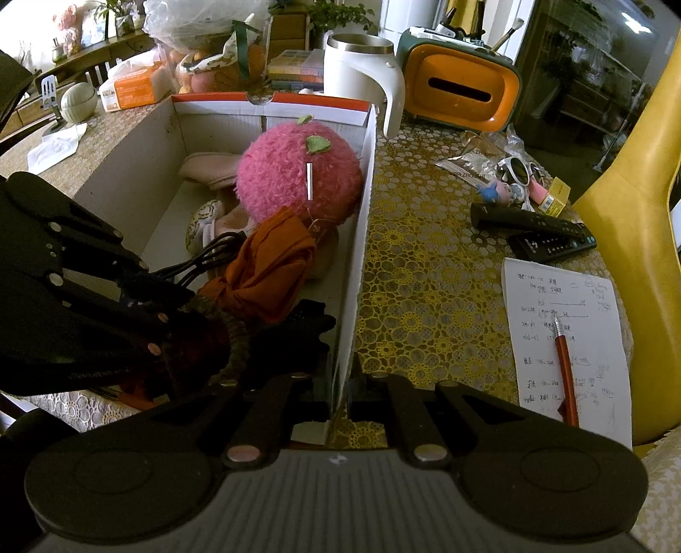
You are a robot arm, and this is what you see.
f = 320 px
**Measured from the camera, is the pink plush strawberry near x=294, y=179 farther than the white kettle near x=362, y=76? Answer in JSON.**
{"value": false}

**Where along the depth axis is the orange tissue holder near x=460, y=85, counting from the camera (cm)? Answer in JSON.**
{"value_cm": 38.7}

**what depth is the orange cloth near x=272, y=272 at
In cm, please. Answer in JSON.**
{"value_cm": 19.5}

